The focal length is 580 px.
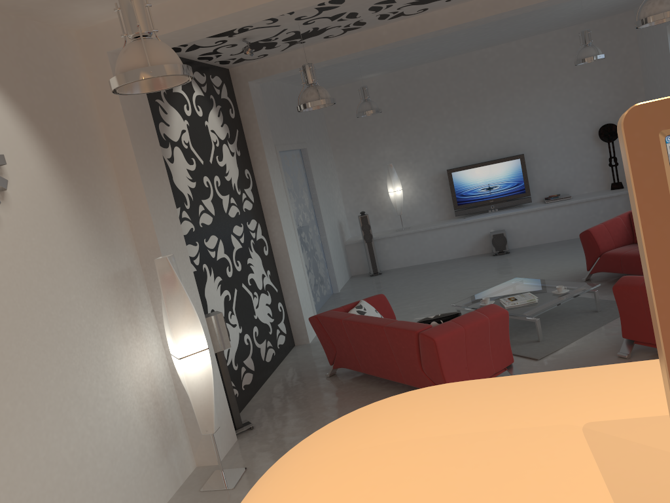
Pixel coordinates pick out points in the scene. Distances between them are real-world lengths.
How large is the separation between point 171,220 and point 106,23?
4.97 feet

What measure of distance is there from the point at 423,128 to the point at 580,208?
309 cm

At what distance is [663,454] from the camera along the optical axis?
737mm

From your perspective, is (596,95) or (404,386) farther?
(596,95)

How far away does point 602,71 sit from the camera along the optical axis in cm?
986

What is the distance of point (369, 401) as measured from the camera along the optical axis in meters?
5.29

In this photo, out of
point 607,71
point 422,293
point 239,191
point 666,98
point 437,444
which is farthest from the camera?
point 607,71

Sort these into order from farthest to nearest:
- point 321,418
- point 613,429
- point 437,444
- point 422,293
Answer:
point 422,293
point 321,418
point 437,444
point 613,429

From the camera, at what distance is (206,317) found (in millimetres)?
5003

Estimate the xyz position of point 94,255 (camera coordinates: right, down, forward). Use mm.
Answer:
(-1660, 29, 4006)

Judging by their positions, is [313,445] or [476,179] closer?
[313,445]

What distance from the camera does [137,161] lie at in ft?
14.3

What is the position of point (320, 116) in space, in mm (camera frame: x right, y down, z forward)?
(-273, -2489, 10743)

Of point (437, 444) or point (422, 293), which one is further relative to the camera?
point (422, 293)

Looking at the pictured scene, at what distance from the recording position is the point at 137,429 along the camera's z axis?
4131mm

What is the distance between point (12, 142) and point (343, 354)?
3420 mm

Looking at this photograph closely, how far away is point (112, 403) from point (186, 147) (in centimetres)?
261

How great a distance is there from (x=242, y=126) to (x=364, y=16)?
6.68 ft

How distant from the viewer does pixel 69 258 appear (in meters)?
3.76

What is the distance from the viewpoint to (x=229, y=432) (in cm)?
499

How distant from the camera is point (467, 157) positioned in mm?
10646

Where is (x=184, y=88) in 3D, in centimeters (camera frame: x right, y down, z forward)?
(-149, -161, 572)

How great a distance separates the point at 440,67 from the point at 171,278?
7.82m
